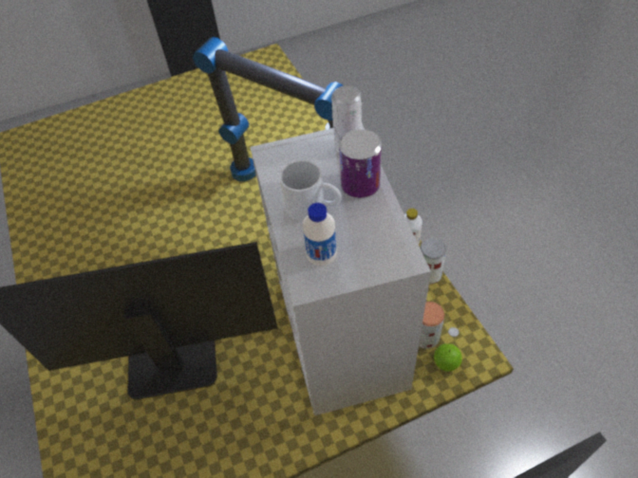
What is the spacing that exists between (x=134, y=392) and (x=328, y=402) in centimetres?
47.6

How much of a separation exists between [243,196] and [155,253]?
1.038ft

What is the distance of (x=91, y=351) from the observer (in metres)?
1.312

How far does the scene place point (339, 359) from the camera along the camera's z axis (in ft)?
3.686

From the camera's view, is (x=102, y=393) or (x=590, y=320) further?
(x=590, y=320)

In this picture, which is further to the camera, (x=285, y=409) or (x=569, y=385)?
(x=569, y=385)

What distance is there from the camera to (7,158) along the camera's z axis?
192.4cm

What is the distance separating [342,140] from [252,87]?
1176mm

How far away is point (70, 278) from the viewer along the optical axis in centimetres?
108.9

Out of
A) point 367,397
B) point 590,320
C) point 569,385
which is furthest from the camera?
point 590,320

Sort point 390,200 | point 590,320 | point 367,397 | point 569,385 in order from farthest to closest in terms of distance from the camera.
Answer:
point 590,320 > point 569,385 > point 367,397 > point 390,200

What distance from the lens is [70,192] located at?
5.935ft

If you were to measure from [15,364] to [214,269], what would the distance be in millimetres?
1760

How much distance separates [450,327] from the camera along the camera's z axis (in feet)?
4.711

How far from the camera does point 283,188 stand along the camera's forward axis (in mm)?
989

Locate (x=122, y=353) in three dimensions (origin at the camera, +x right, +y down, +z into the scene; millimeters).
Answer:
(-465, 271, 1343)

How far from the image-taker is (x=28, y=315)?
115.9 cm

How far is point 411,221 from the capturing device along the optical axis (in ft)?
4.973

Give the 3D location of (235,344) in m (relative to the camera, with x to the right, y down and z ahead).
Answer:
(-0.211, 0.269, 1.444)

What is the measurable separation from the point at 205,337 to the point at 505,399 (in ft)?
4.506

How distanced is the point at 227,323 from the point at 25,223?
845 millimetres

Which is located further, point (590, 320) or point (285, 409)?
point (590, 320)

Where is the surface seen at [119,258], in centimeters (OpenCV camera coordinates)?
(-57.6, 5.6, 163.5)
